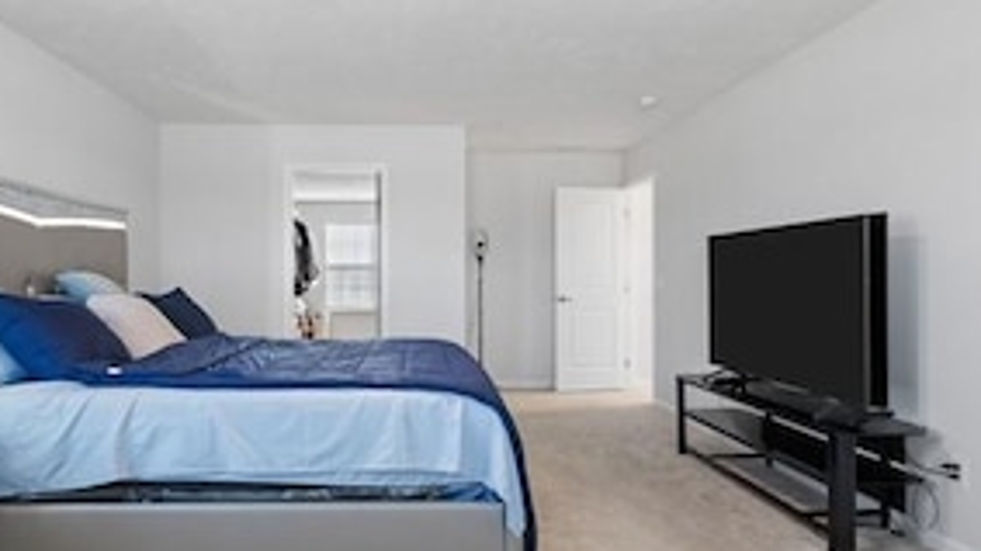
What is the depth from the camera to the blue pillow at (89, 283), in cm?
373.2
